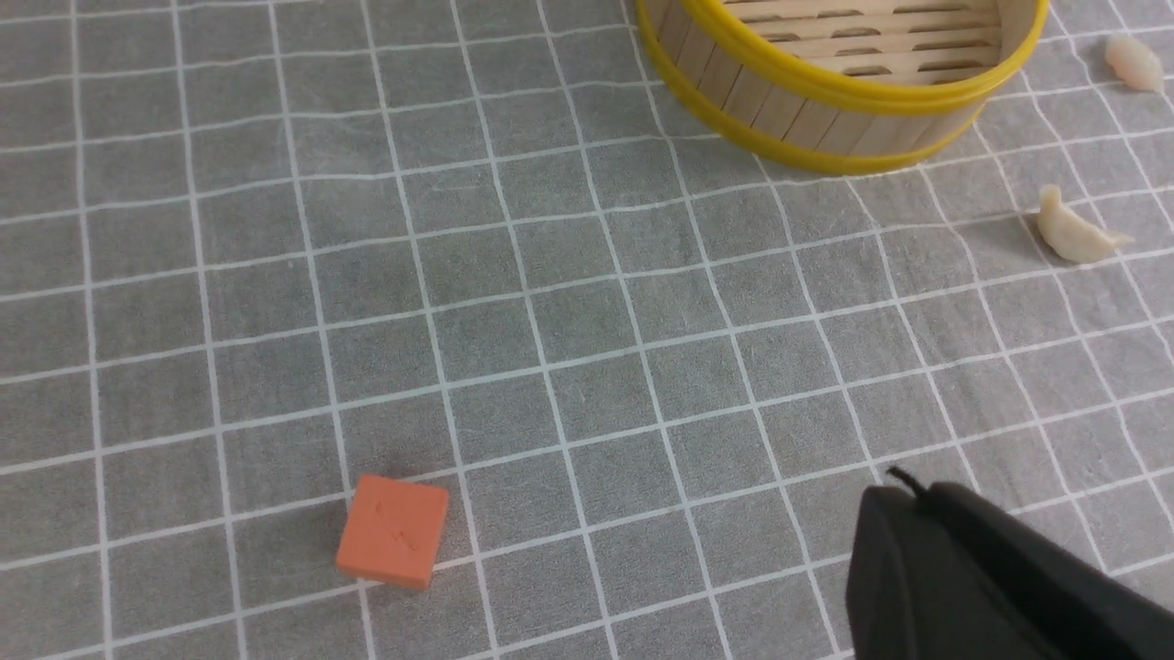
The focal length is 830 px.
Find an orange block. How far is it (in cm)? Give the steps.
Position in the image: (392, 532)
Endpoints: (380, 581), (405, 482)
Size in the image = √((405 - 380)² + (581 - 482)²) = 102 px
Real size ≈ 3.8 cm
Depth = focal length × real size / size in the image = 830 × 3.8 / 102 = 30.9 cm
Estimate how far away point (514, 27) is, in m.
0.474
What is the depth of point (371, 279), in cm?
39.7
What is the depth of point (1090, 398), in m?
0.444
